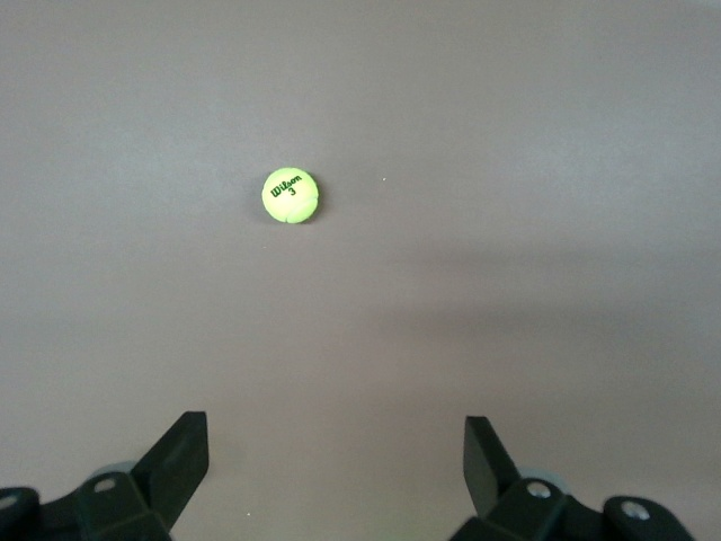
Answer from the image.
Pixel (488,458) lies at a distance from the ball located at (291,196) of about 17 inches.
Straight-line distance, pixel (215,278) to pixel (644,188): 24 inches.
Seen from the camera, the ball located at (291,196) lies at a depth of 21 inches.
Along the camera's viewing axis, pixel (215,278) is 23 inches out.
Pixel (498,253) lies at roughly 24 inches from the camera.
